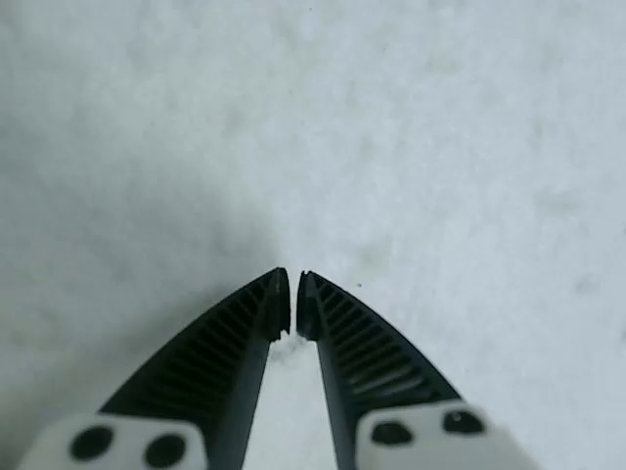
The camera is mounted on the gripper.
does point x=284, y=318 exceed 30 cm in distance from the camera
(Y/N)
N
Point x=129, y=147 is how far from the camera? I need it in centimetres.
It's 12.2 cm away.
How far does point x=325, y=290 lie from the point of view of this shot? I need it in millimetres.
Maybe 119 mm.
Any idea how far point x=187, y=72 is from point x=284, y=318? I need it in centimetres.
That's roughly 7.5 cm.
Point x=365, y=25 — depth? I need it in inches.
5.6 in or so.
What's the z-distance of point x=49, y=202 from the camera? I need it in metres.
About 0.116 m from the camera.
